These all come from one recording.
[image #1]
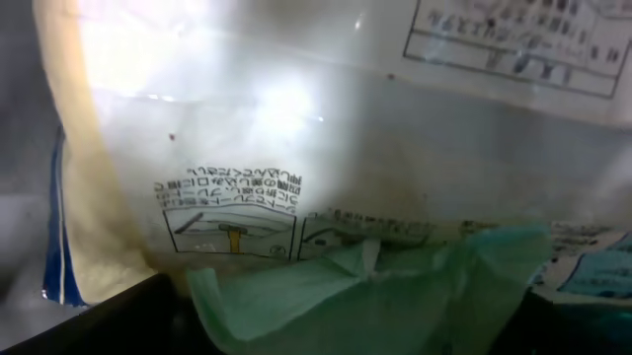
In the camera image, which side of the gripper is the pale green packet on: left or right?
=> Right.
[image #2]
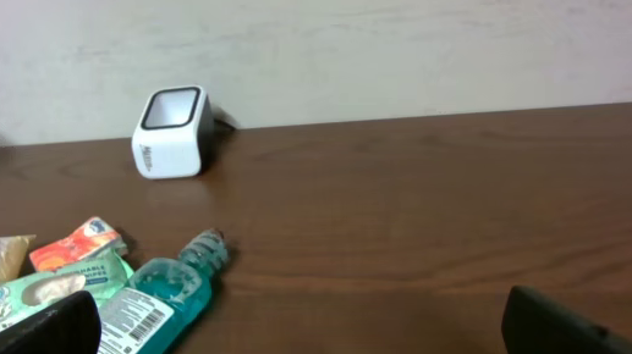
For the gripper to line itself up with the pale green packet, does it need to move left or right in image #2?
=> Left.
